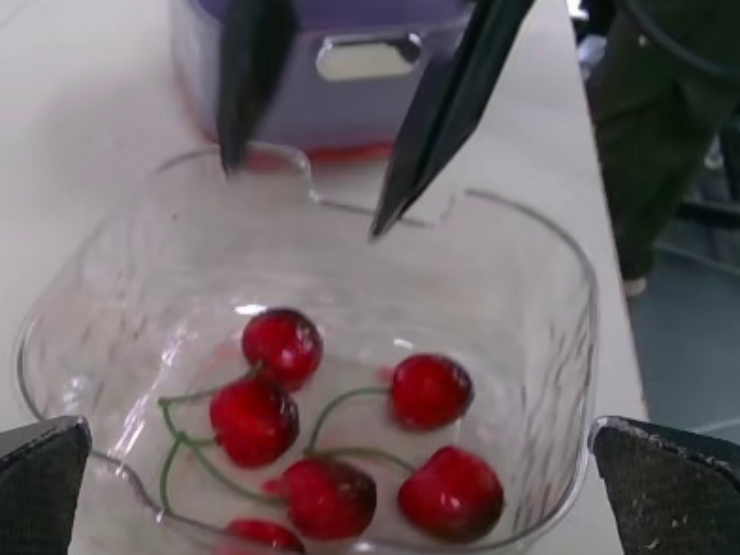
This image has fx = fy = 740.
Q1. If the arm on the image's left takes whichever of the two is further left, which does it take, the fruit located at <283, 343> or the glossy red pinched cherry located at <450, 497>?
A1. The fruit

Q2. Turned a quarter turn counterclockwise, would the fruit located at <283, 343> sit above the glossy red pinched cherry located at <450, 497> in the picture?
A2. No

